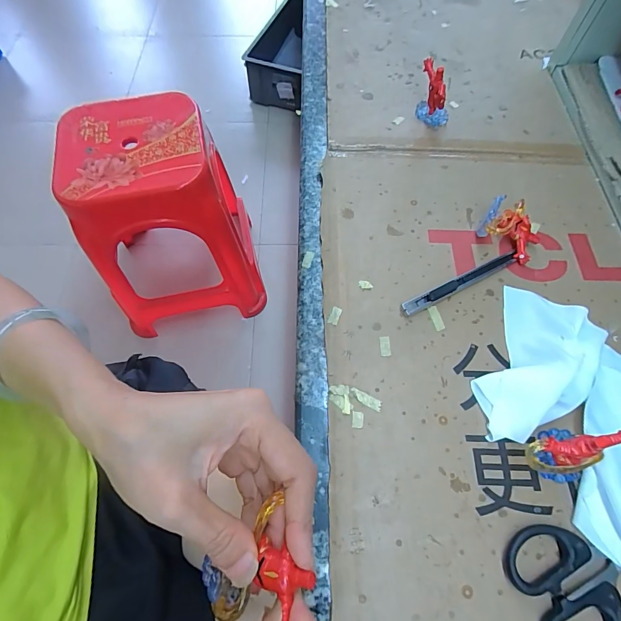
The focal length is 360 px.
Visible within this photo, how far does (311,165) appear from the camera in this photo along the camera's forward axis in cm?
37.7

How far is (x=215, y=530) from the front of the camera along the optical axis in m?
0.16

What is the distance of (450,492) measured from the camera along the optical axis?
23.9 cm

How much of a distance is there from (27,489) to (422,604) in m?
0.28

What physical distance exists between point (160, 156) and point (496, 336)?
718 mm

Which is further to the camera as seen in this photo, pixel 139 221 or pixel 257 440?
pixel 139 221

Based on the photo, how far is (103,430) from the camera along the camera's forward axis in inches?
6.79

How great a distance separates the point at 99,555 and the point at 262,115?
64.88 inches

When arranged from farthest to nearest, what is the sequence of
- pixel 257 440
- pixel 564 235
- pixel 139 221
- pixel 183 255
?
pixel 183 255 → pixel 139 221 → pixel 564 235 → pixel 257 440

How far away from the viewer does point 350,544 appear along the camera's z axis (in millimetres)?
227

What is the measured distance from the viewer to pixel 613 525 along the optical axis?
0.23m

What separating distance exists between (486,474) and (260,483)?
0.15 meters

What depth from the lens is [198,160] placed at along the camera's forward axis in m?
0.73

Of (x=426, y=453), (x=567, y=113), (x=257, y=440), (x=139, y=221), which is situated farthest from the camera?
(x=139, y=221)

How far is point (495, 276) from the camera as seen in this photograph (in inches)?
12.27

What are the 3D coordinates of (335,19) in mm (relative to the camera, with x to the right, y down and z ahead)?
(33, -390, 487)

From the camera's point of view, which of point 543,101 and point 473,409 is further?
point 543,101

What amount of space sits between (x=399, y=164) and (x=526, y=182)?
4.93 inches

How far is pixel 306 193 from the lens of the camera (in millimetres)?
362

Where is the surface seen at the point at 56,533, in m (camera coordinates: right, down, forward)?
(-0.185, 0.162, 0.264)

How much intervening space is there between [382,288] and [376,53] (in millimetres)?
337

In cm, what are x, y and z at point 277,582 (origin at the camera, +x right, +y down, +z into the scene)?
(-1.5, 12.5, 16.7)
